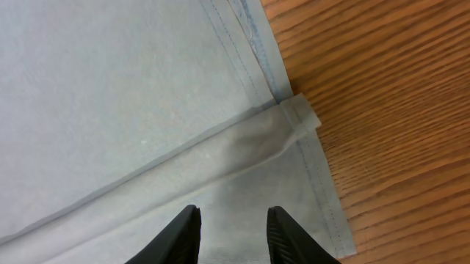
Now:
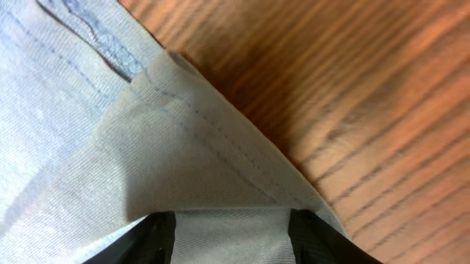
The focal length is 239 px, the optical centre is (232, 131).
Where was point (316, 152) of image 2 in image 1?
[369, 199]
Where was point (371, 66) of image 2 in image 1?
[409, 168]
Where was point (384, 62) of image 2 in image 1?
[415, 168]
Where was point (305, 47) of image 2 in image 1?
[382, 151]
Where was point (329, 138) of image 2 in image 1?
[378, 194]
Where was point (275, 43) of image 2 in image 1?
[369, 145]
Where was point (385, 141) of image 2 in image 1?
[404, 204]
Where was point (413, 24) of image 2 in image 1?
[433, 157]
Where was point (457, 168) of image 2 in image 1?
[437, 229]
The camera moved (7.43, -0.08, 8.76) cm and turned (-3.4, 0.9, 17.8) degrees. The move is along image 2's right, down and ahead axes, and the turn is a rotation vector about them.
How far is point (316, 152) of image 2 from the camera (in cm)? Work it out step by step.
Same point in image 1: (369, 199)
Lens distortion: small
Without the rotation = (369, 199) rotated by (3.4, -0.9, -17.8) degrees = (375, 140)
Disparity in x = 375 − 316 = 59 px
Pixels from centre = 375 − 232 = 143 px
Depth = (focal length × move right − pixels from centre × move ahead) / disparity = (239 × 7.43 − 143 × 8.76) / 59 = (1775.77 − 1252.68) / 59 = 523.09 / 59 = 8.9 cm
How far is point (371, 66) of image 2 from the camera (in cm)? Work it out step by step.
Same point in image 1: (409, 168)
Lens distortion: small
Without the rotation = (409, 168) rotated by (3.4, -0.9, -17.8) degrees = (404, 99)
Disparity in x = 404 − 371 = 33 px
Pixels from centre = 404 − 232 = 172 px
Depth = (focal length × move right − pixels from centre × move ahead) / disparity = (239 × 7.43 − 172 × 8.76) / 33 = (1775.77 − 1506.72) / 33 = 269.05 / 33 = 8.2 cm
